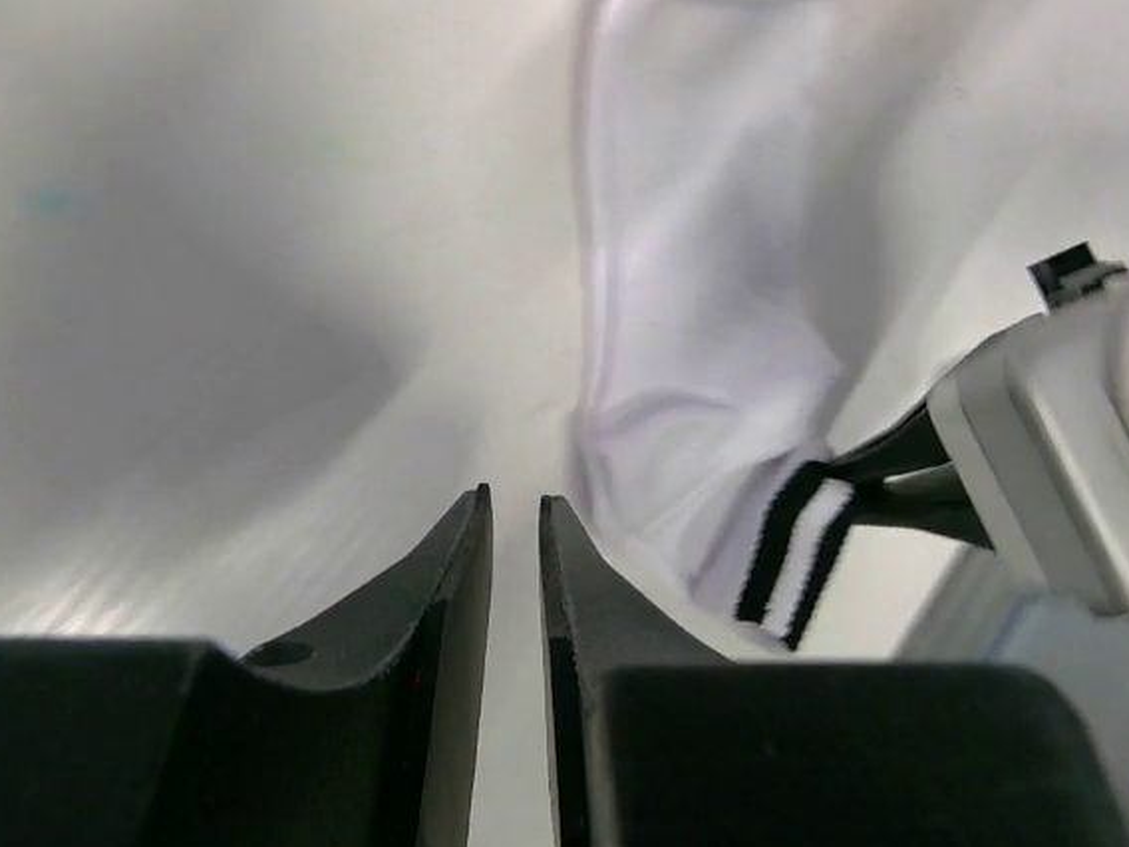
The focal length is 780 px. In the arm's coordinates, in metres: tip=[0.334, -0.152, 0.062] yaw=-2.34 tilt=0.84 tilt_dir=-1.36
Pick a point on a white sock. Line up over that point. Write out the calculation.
White sock: pixel (710, 372)
Where the gripper would land: (408, 447)
Error right in the image ~ 0.102 m
Error up in the image ~ 0.011 m
Image right, in the arm's axes = (cos(yaw), sin(yaw)) = (cos(-2.34), sin(-2.34)) = (-0.696, -0.718)
Image up, in the arm's axes = (-sin(yaw), cos(yaw)) = (0.718, -0.696)
Move = error right * image right + error up * image up = 0.102 * (-0.696, -0.718) + 0.011 * (0.718, -0.696) = (-0.063, -0.081) m
Target = tip + move = (0.334, -0.152) + (-0.063, -0.081) = (0.271, -0.233) m
Distance to move = sqrt((-0.063)**2 + (-0.081)**2) = 0.103 m
Lined up to begin with (within 0.02 m)? 0.103 >= 0.02, so no
